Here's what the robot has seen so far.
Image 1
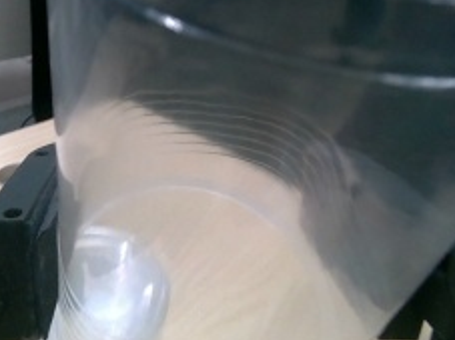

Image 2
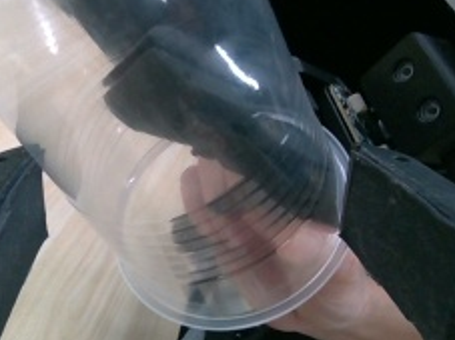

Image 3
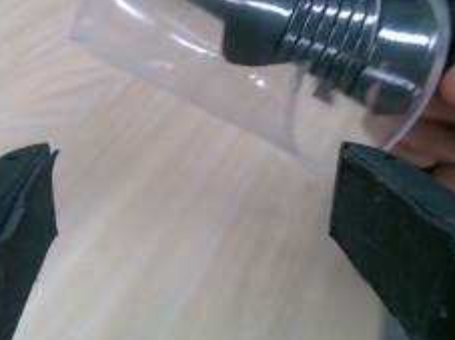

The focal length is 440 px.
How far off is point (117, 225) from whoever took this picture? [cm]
Around 24.4 centimeters.

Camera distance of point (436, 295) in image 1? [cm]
It's about 8.0 centimeters away.

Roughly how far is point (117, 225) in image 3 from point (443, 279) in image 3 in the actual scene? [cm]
~19.3 centimeters

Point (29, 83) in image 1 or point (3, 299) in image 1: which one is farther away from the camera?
Point (29, 83) in image 1, I'd say.

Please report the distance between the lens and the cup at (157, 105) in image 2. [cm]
Around 8.9 centimeters.

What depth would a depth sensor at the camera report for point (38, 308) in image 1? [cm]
Somewhere near 7.4 centimeters.

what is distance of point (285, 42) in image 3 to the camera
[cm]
Its depth is about 13.6 centimeters.

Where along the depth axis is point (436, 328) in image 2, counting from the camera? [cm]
8.2 centimeters from the camera.

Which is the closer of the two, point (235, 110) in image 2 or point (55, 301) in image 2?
point (235, 110) in image 2

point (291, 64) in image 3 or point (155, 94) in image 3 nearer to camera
Closer: point (291, 64) in image 3

